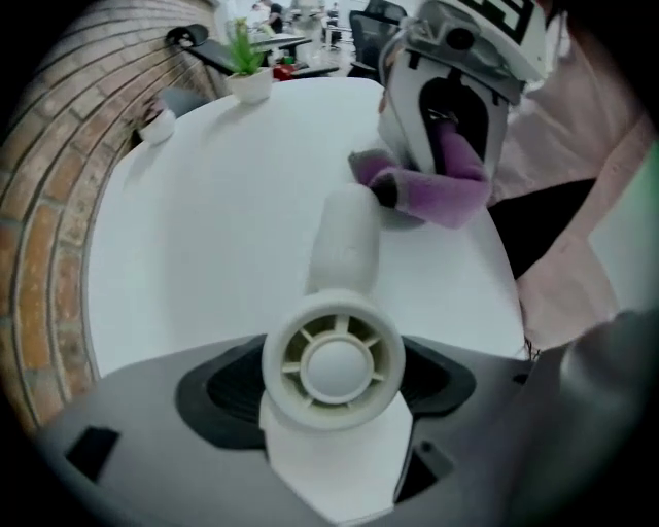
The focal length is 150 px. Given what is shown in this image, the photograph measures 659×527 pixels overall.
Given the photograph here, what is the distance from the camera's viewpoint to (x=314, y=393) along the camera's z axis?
66 millimetres

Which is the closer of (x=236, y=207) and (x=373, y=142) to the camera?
(x=236, y=207)

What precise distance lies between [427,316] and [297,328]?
11.0 centimetres

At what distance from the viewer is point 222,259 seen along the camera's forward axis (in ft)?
0.36

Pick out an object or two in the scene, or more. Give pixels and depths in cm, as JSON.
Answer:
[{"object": "fan", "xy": [345, 242], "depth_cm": 10.9}]

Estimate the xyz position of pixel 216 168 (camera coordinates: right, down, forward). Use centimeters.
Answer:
(-11.9, -9.8, 12.6)

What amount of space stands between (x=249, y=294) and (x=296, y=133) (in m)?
0.17

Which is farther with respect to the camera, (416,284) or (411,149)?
(416,284)

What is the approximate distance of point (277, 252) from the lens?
11.6 centimetres

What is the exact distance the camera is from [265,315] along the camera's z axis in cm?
10.6

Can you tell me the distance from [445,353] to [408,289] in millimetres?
64

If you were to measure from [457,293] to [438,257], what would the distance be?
4.2cm

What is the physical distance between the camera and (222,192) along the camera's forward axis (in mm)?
121

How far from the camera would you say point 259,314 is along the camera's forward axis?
4.17 inches

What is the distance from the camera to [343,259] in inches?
4.20

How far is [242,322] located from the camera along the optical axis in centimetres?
10.3

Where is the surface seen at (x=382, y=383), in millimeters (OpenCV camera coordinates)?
(30, 71, 73)

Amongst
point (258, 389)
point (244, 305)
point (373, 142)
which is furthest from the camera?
point (373, 142)
